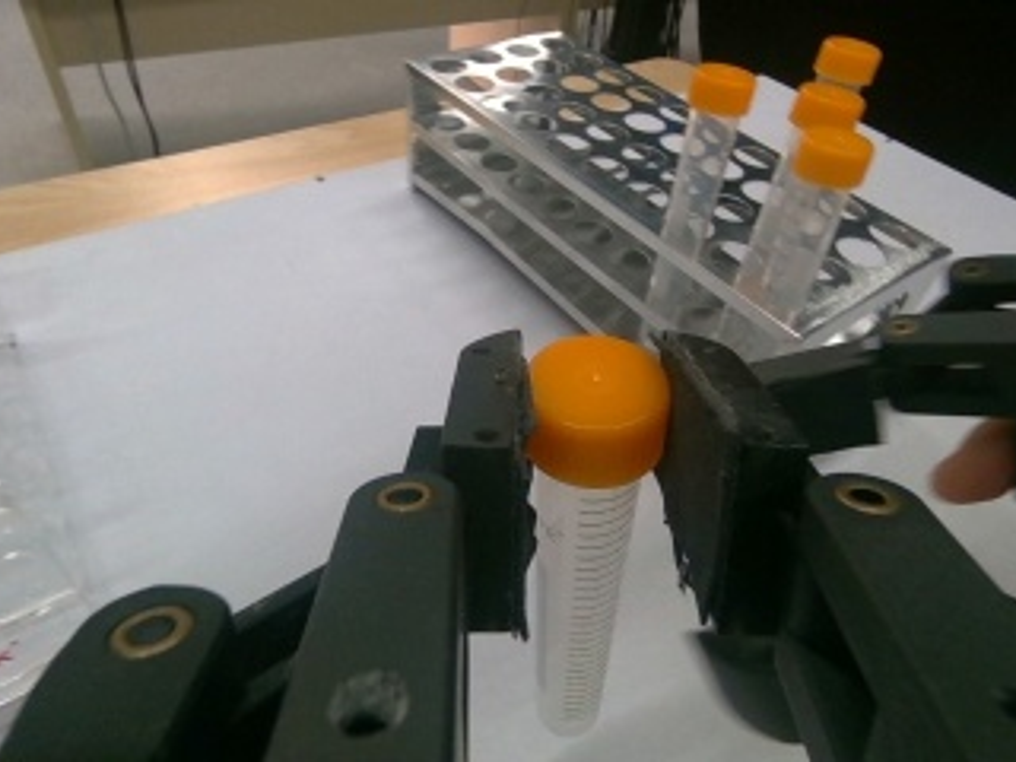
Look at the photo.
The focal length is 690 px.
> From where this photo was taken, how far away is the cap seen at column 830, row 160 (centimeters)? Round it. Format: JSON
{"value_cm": 19}
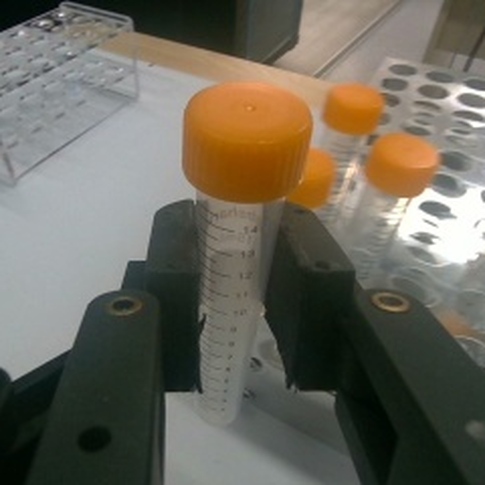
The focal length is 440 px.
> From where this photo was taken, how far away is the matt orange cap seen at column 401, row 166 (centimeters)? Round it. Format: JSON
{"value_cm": 13}
